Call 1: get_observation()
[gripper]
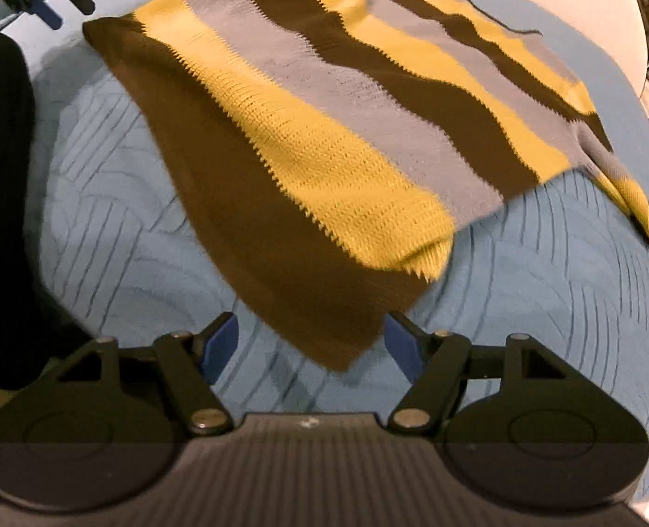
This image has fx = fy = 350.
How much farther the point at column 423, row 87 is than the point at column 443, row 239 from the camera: 6.6 cm.
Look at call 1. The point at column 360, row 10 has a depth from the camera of 32.1 cm.
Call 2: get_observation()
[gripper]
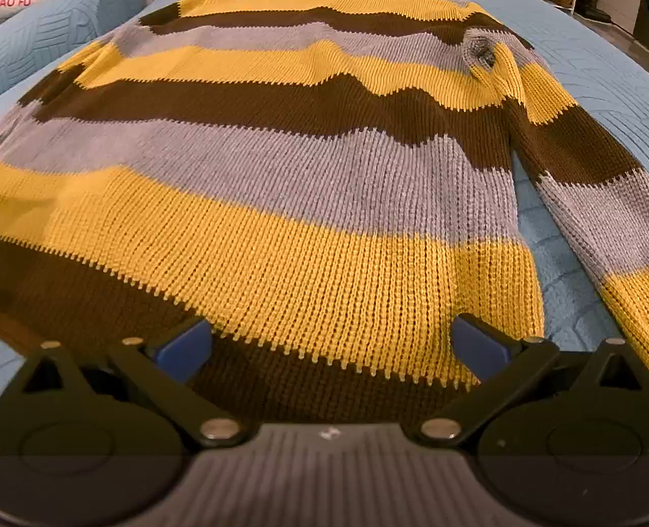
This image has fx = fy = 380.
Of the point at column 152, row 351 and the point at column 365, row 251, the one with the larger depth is the point at column 365, row 251.
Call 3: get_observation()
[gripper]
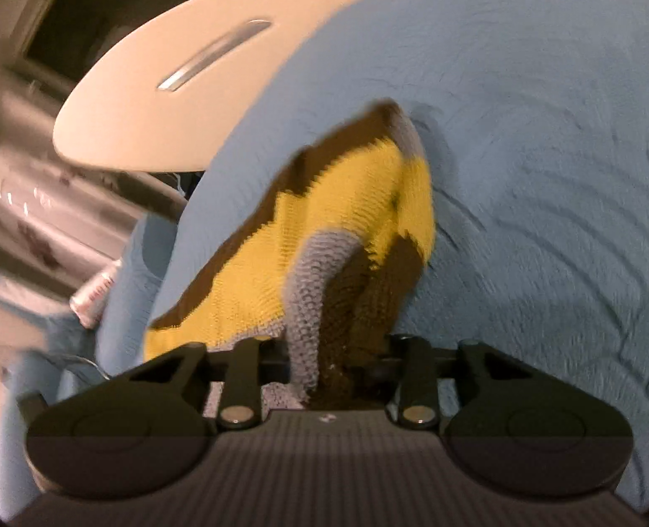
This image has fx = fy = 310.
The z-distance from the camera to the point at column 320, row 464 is 4.5 cm.
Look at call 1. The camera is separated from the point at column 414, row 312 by 18.9 cm.
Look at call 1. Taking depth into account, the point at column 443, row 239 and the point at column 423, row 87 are 15.4 cm apart.
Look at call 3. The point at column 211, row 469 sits 4.2 cm from the camera.
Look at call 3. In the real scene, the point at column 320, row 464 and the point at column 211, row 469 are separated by 1.9 cm, point to point.
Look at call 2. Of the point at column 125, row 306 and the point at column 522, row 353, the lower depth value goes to the point at column 522, row 353.
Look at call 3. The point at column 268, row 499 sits 3.7 cm from the camera.
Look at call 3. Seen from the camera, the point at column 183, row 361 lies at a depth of 8.0 cm.
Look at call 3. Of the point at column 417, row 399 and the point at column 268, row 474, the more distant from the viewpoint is the point at column 417, row 399.
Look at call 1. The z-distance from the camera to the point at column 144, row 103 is 22.0 cm.
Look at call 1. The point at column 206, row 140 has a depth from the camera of 21.1 cm.
